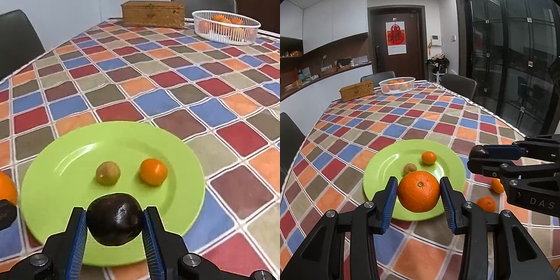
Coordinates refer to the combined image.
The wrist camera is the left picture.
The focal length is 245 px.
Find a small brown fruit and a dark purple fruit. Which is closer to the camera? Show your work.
Small brown fruit: at (107, 173), depth ≈ 28.6 cm
Dark purple fruit: at (116, 219), depth ≈ 11.0 cm
Comparison: 11.0 < 28.6
Closer to the camera: dark purple fruit
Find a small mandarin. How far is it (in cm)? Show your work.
Location: (153, 172)
Opposite edges: (138, 172), (167, 172)
Apparent span = 167 - 138 = 29 px
Actual span ≈ 3.4 cm
Distance = focal length × actual span / apparent span = 245 × 3.4 / 29 = 28.7 cm
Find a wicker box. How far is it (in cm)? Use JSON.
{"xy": [152, 14], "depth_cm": 86.7}
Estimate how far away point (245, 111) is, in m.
0.404
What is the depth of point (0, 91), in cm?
56.4
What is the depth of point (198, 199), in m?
0.252
